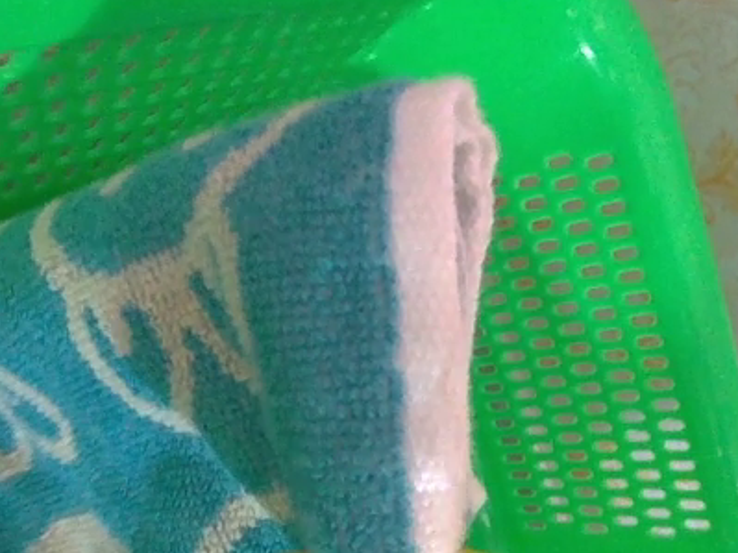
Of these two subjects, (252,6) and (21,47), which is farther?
(252,6)

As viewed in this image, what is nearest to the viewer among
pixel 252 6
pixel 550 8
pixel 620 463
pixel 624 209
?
pixel 252 6

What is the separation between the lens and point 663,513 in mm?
235

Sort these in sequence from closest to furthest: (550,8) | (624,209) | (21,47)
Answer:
(21,47), (550,8), (624,209)

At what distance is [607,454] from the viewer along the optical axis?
0.794ft

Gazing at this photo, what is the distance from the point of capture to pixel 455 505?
7.3 cm

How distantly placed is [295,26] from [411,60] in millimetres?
52

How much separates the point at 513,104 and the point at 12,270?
144 millimetres

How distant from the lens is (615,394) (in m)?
0.234

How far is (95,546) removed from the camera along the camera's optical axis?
0.134 metres

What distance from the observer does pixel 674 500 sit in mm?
231

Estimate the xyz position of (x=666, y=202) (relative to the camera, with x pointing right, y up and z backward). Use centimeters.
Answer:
(8.4, 2.1, -20.3)

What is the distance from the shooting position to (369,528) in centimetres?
7.1

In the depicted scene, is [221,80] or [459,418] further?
[221,80]

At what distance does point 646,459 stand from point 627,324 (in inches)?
1.89

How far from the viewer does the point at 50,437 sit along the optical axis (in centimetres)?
13.0

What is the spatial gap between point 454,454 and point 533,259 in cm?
17.1

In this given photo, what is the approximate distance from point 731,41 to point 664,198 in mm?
83

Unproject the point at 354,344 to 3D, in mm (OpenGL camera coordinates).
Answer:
(-1, -7, -73)

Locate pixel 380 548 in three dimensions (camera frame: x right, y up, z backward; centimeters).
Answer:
(0.1, -2.7, -7.1)

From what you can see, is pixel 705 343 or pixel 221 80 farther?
pixel 705 343

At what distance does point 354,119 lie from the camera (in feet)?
0.257
